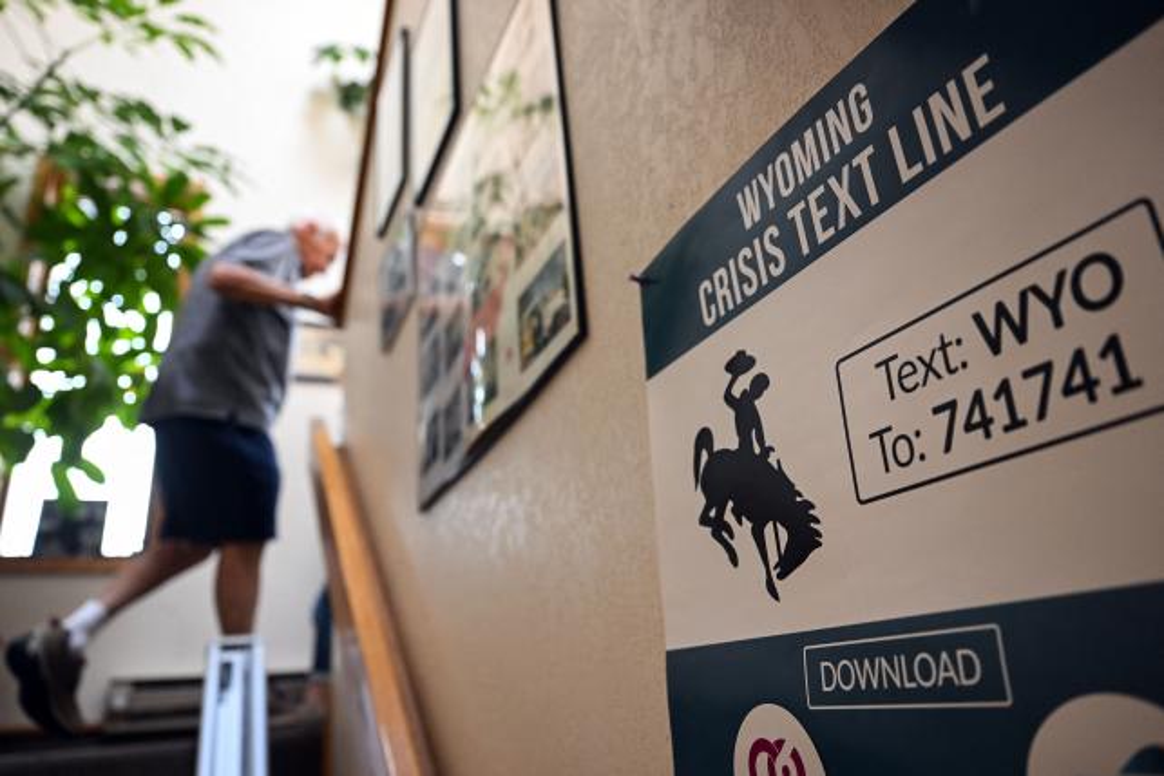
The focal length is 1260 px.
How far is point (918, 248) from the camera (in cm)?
175.1
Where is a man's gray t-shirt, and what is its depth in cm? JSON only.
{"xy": [230, 342], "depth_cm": 389.7}
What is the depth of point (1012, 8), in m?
1.694
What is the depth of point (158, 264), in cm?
376.4
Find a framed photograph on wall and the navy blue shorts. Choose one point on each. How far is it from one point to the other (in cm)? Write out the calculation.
Framed photograph on wall: pixel (391, 131), depth ≈ 379.3 cm
Navy blue shorts: pixel (216, 480), depth ≈ 377.1 cm
Offset in the image plane ≈ 117.0 cm
Depth offset = 379.3 − 377.1 = 2.2 cm
Total distance = √(offset in the image plane² + depth offset²) = √(117.0² + 2.2²) = 117.0 cm
